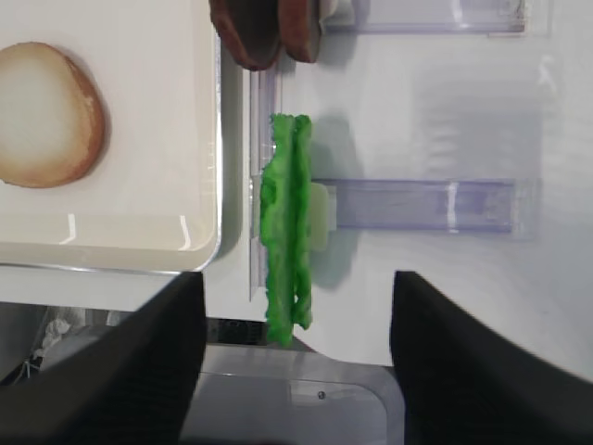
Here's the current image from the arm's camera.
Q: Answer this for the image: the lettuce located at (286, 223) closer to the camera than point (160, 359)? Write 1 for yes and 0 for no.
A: 0
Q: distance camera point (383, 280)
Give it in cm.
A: 30.9 centimetres.
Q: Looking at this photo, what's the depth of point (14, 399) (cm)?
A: 6.3 centimetres.
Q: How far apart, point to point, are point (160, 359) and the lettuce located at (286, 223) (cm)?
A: 11.2 centimetres.
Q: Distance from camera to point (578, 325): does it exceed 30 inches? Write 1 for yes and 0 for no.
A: 0
